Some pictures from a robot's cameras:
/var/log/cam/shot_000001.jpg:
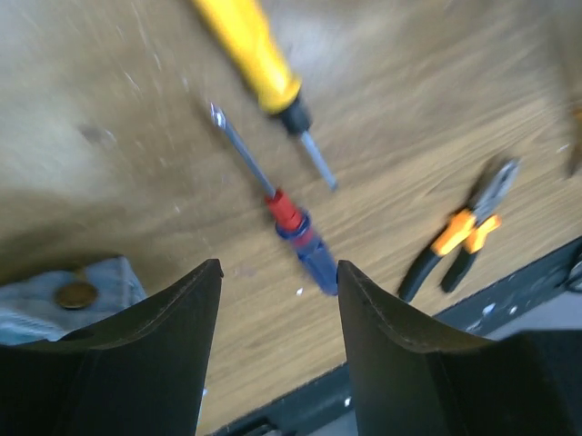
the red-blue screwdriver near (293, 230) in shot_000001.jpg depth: 0.192 metres.
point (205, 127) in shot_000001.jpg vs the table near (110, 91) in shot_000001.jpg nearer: The table near (110, 91) in shot_000001.jpg.
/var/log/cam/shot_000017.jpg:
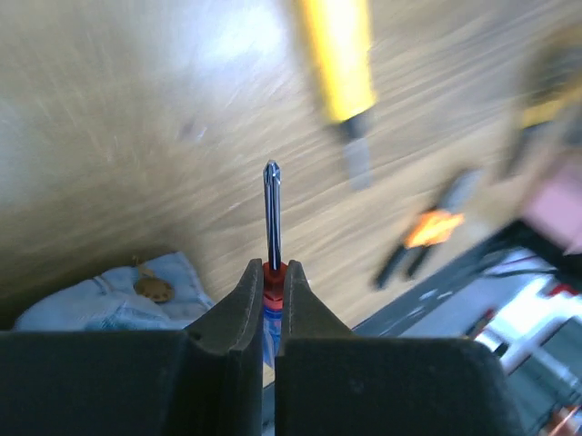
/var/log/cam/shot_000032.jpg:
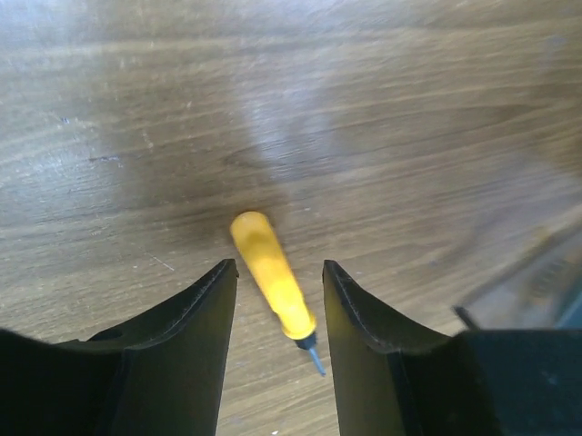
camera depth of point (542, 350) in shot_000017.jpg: 2.209 metres.
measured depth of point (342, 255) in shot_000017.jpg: 0.286 metres.
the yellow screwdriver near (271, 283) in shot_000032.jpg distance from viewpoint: 0.163 metres.
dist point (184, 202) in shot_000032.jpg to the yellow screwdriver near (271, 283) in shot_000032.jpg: 0.054 metres.
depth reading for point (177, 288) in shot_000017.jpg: 0.158 metres.
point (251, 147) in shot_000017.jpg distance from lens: 0.168 metres.
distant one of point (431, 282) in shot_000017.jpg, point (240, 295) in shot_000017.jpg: Point (431, 282) in shot_000017.jpg.
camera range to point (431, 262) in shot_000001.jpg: 0.281 metres.
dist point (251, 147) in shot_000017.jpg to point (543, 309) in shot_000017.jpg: 2.628 metres.
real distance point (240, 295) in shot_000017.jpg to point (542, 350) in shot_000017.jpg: 2.746 metres.
